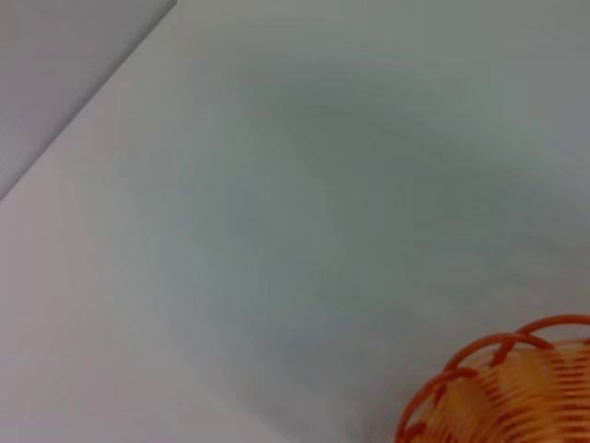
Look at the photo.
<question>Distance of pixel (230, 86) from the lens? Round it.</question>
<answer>Approximately 31 cm.</answer>
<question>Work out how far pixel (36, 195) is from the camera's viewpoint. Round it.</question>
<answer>Approximately 30 cm.</answer>
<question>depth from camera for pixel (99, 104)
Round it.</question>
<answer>Approximately 31 cm.</answer>
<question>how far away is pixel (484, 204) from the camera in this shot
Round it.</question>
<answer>Approximately 26 cm.</answer>
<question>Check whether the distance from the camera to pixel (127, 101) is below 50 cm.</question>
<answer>Yep.</answer>
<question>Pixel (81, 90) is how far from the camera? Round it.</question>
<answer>Approximately 30 cm.</answer>
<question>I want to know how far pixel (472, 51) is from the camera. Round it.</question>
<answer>Approximately 30 cm.</answer>
